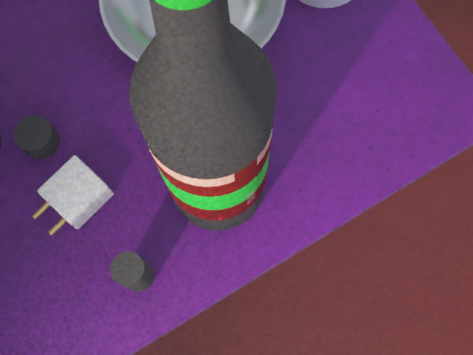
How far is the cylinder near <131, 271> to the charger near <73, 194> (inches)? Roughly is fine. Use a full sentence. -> Going straight from the cylinder near <131, 271> to the charger near <73, 194> covers 3 inches.
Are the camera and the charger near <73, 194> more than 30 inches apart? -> No.
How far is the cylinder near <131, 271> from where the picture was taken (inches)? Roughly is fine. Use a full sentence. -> The distance between the lens and the cylinder near <131, 271> is 16 inches.
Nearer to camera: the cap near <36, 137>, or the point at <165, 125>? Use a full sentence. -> Checking the cap near <36, 137> against the point at <165, 125>, the one with less depth is the point at <165, 125>.
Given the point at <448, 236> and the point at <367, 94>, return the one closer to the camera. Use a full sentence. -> Measured from the camera, the closer of the point at <448, 236> and the point at <367, 94> is the point at <367, 94>.
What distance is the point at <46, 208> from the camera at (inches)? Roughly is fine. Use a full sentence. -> The image puts the point at <46, 208> at a depth of 18 inches.
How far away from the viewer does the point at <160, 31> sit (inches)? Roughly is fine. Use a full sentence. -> The distance from the camera to the point at <160, 31> is 9 inches.
